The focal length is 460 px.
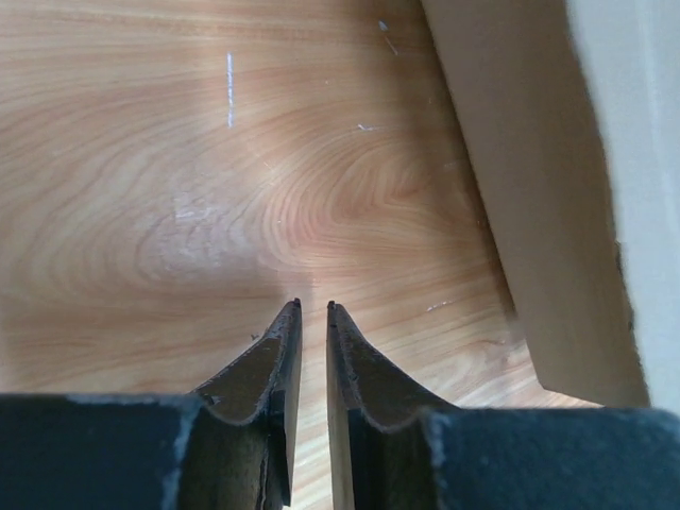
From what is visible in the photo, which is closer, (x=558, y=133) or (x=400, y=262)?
(x=558, y=133)

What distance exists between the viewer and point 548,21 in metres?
0.14

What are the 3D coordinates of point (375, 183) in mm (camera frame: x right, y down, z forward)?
(14, -28, 183)

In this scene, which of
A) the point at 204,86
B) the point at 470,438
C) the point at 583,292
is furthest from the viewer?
the point at 583,292

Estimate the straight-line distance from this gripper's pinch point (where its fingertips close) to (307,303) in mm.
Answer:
21

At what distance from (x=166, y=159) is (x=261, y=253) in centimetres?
4.3

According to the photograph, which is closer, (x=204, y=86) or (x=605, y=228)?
(x=204, y=86)

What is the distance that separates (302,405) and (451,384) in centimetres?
8.6

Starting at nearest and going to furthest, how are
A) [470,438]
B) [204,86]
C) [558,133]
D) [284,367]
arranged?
[470,438]
[284,367]
[204,86]
[558,133]

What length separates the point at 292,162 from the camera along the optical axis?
0.523 feet

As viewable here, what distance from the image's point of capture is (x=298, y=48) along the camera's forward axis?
6.14 inches

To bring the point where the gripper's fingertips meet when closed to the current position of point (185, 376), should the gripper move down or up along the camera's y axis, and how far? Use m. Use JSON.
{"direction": "down", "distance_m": 0.020}

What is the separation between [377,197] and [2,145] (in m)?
0.12

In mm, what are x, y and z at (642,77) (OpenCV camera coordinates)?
(110, -65, 171)

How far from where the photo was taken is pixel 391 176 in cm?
18.8

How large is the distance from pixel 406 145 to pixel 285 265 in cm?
7.4

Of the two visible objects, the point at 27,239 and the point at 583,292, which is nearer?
the point at 27,239

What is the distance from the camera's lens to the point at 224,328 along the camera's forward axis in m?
0.15

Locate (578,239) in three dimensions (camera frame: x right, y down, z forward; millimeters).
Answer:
(89, -6, 175)

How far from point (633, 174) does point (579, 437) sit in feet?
0.53

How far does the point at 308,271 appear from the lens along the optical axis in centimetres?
16.8

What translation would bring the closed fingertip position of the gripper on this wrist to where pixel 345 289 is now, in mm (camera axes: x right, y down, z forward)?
(11, -5, 31)

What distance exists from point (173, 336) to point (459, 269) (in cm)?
13.5

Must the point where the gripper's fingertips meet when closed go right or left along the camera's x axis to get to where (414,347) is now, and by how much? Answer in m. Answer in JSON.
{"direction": "right", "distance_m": 0.042}

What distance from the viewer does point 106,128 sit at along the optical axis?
123 millimetres

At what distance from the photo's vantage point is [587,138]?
0.508ft

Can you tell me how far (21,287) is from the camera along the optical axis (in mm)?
115
